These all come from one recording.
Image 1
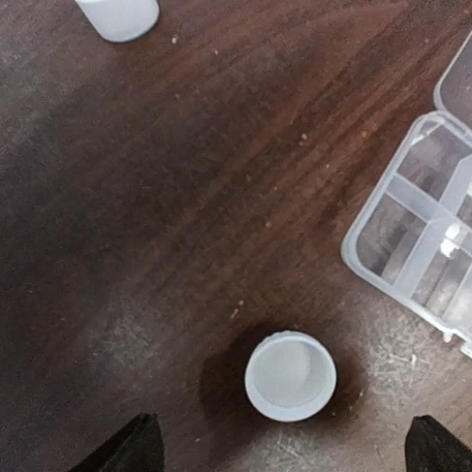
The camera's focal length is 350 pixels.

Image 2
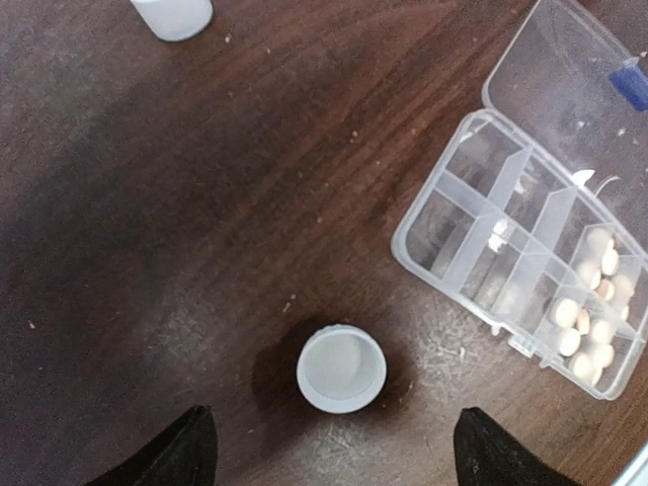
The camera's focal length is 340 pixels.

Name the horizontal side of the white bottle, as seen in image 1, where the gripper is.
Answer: right
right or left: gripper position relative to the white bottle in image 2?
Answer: right
